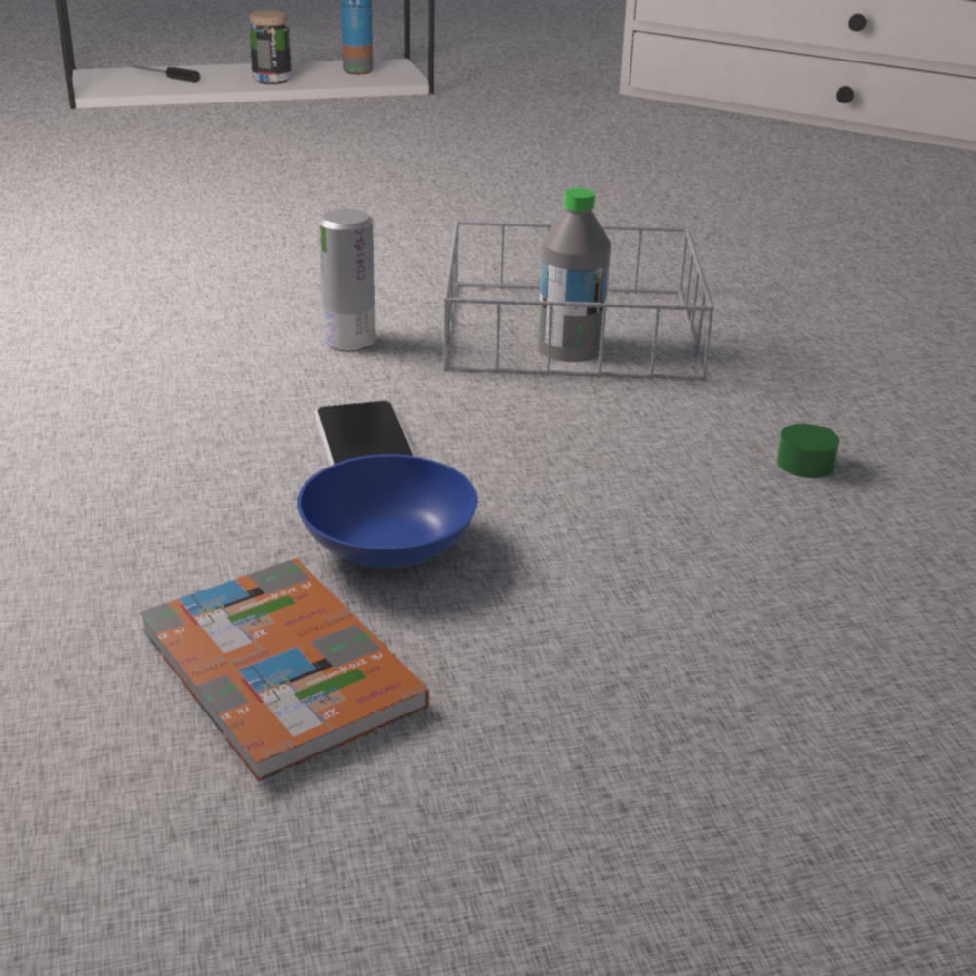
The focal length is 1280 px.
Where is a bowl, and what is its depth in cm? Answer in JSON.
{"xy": [386, 508], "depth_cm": 102.0}
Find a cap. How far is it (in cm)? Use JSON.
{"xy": [807, 450], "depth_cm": 108.0}
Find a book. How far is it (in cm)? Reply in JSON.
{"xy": [282, 666], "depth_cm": 83.6}
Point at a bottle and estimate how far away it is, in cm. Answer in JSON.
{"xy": [574, 280], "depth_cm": 123.4}
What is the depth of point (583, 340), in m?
1.268
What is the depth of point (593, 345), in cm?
127.7
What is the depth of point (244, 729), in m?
0.782
